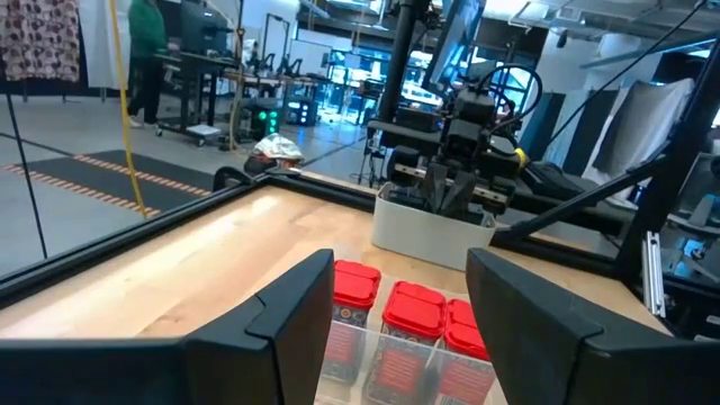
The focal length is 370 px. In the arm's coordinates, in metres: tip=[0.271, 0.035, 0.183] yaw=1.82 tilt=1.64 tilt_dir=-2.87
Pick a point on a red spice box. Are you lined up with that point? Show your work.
Red spice box: at (413, 314)
Where the gripper would land, going straight down: below the picture
Error right in the picture ≈ 0.051 m
Error up in the picture ≈ 0.153 m
Picture right, in the arm's axes = (cos(yaw), sin(yaw)) = (cos(1.82), sin(1.82)) = (-0.247, 0.969)
Picture up, in the arm's axes = (-sin(yaw), cos(yaw)) = (-0.969, -0.247)
Move = error right × picture right + error up × picture up = 0.051 × (-0.247, 0.969) + 0.153 × (-0.969, -0.247) = (-0.161, 0.012) m
Target = tip + move = (0.271, 0.035) + (-0.161, 0.012) = (0.110, 0.047) m
Length of the move = √((-0.161)² + 0.012²) = 0.161 m
Lined up (within 0.02 m)? 0.161 ≥ 0.02, so no
